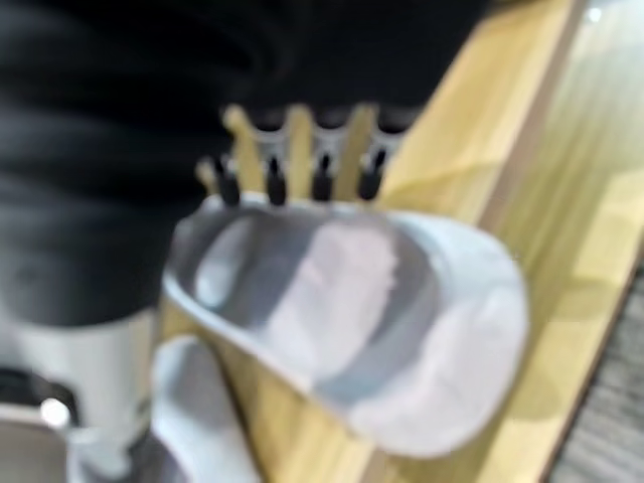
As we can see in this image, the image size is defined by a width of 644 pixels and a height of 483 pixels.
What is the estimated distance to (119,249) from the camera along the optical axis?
5.2 cm

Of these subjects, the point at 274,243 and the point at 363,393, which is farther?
the point at 274,243

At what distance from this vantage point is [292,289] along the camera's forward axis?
137mm

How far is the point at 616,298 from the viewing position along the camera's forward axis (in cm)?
20.3

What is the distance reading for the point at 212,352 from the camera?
23.0 cm

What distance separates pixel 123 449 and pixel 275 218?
10.3 cm

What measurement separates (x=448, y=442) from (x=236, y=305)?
102 mm

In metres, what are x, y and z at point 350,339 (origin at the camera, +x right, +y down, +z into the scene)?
(0.016, 0.030, 0.116)

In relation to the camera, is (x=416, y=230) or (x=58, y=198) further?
(x=416, y=230)

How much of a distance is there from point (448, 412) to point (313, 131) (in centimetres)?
9.5

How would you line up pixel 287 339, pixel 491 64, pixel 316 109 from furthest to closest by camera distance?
1. pixel 491 64
2. pixel 287 339
3. pixel 316 109

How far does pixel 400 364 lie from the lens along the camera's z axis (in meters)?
0.104

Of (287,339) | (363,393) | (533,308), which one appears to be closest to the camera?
(363,393)

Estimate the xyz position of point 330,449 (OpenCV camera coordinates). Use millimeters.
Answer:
(9, 78, 128)

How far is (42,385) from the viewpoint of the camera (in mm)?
60

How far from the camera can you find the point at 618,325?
0.269m

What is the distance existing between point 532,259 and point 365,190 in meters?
0.198

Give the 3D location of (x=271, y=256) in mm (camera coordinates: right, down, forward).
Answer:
(-18, 0, 150)

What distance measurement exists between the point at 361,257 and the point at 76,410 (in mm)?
94

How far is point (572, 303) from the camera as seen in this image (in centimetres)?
21.9

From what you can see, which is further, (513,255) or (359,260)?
(513,255)

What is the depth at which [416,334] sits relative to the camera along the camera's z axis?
105mm

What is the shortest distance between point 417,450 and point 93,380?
0.309 feet
